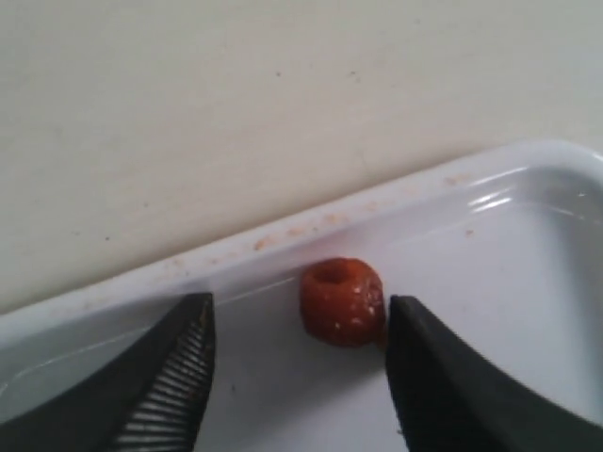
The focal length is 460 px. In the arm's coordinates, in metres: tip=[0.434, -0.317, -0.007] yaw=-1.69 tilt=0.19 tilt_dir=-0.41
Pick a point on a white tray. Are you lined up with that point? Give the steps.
White tray: pixel (491, 234)
Where the gripper would land: (306, 328)
Error right in the picture ≈ 0.052 m
Error up in the picture ≈ 0.021 m
Picture right, in the arm's axes = (cos(yaw), sin(yaw)) = (cos(-1.69), sin(-1.69)) = (-0.119, -0.993)
Picture up, in the arm's axes = (-sin(yaw), cos(yaw)) = (0.993, -0.119)
Move = error right × picture right + error up × picture up = 0.052 × (-0.119, -0.993) + 0.021 × (0.993, -0.119) = (0.015, -0.054) m
New position = tip + move = (0.434, -0.317) + (0.015, -0.054) = (0.449, -0.371) m
Distance to move = √(0.015² + (-0.054)²) = 0.056 m
Lined up (within 0.02 m)? 0.056 ≥ 0.02, so no
